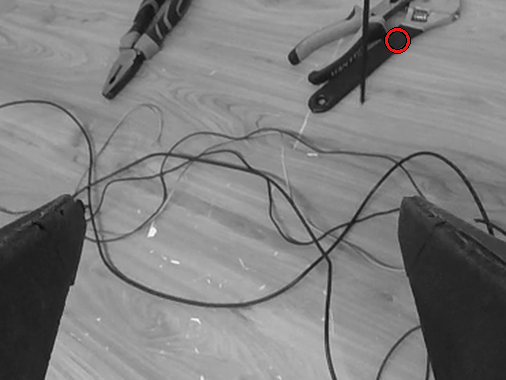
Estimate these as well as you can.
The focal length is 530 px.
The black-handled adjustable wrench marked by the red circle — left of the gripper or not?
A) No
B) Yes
A

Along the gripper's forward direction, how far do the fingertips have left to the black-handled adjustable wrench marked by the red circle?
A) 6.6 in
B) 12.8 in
B

